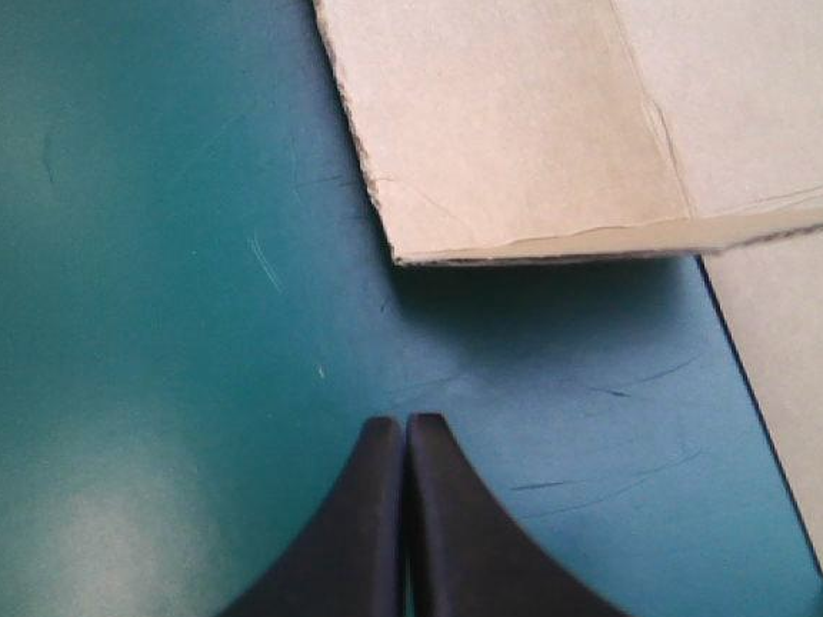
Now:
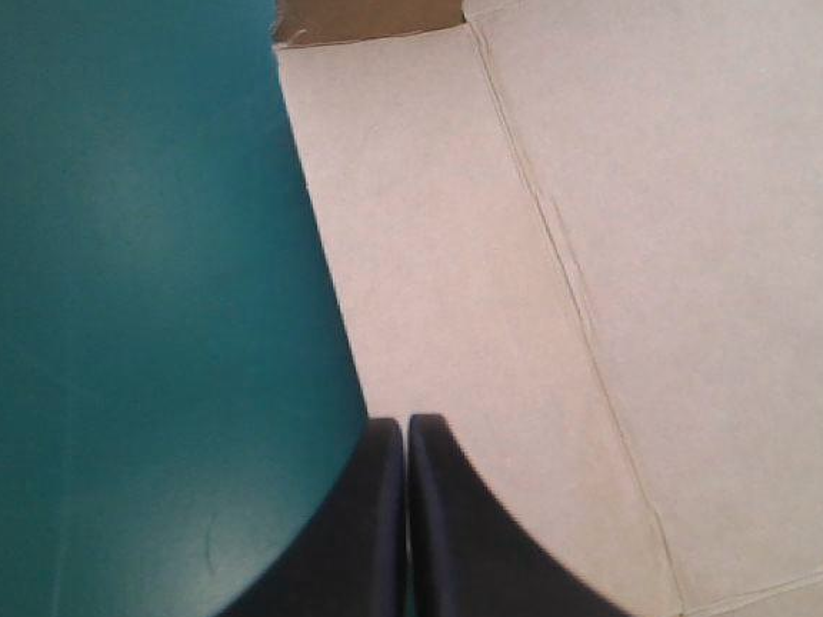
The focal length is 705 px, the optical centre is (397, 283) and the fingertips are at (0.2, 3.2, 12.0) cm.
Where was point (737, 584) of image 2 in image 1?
[760, 188]
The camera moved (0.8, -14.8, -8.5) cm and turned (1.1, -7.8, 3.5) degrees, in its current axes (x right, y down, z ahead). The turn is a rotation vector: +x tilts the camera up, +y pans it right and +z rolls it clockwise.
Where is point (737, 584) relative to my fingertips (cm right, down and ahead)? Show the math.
Same point in image 1: (760, 188)
Lens distortion: small
Without the rotation = (760, 188) rotated by (-1.1, 7.8, -3.5) degrees = (883, 167)
Parallax in y = 167 - 584 = -417 px
Pixels from centre = 167 - 283 = -116 px
Depth = (focal length · move down - pixels from centre · move ahead) / parallax = (705 · (-14.8) - (-116) · (-8.5)) / (-417) = (-10434 - 986) / (-417) = -11420 / (-417) = 27.4 cm
Right of the camera ≈ 13.0 cm
Down from the camera ≈ 11.6 cm
From the fingertips = (right, down, depth) - fingertips = (13.0, 11.6, 27.4) - (0.2, 3.2, 12.0) = (12.8, 8.4, 15.4) cm
Between the fingers? no
